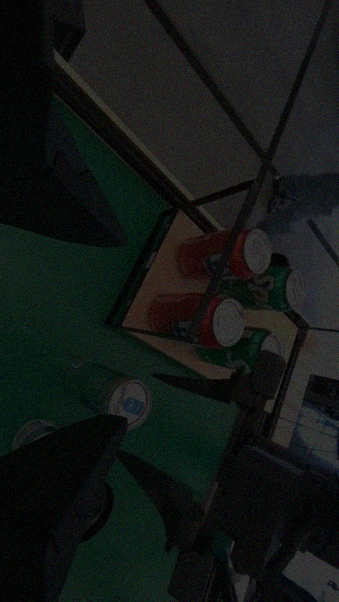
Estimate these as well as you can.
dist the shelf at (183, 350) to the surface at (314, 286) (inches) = 103.3
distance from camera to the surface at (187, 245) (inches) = 17.4
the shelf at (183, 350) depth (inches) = 18.7
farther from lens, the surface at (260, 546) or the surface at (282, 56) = surface at (282, 56)
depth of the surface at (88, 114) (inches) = 16.0
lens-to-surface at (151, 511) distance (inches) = 20.0
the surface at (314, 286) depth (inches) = 107.9
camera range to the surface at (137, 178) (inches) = 18.6
